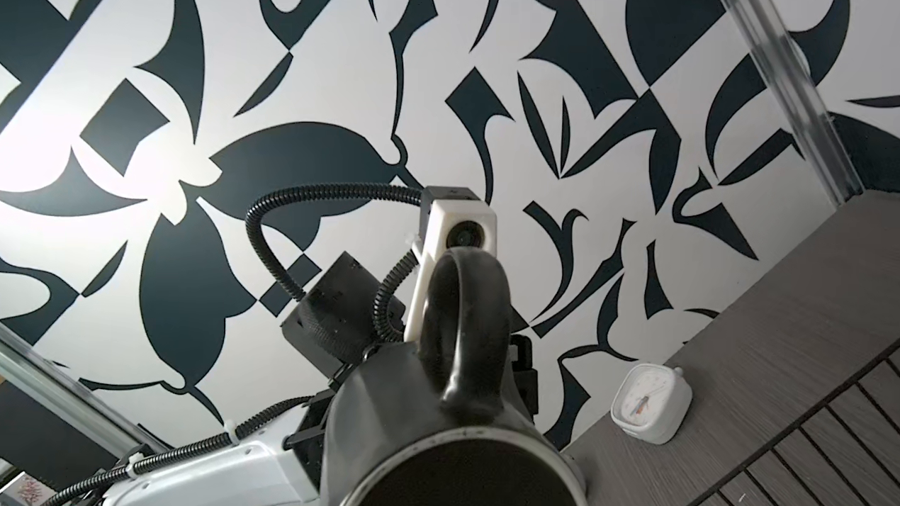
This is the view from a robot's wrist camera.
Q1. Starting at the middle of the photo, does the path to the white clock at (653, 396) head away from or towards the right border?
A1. towards

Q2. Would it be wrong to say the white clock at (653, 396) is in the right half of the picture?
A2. no

